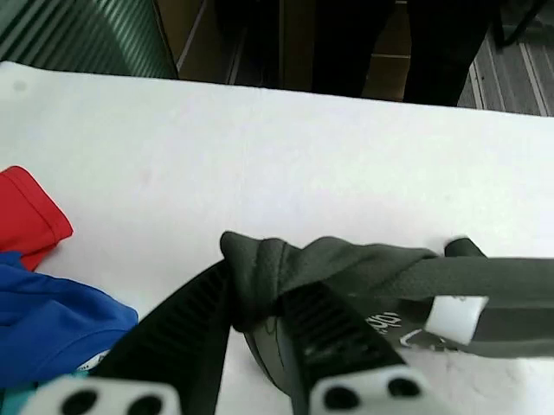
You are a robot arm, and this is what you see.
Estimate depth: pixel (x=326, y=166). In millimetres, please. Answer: 485 mm
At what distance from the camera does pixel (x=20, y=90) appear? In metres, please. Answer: 0.556 m
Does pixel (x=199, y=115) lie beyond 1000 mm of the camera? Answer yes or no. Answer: no
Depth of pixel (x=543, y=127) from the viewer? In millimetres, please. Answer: 523 mm
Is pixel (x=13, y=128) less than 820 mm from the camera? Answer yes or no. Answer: yes
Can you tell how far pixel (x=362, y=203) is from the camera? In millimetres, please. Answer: 456 mm
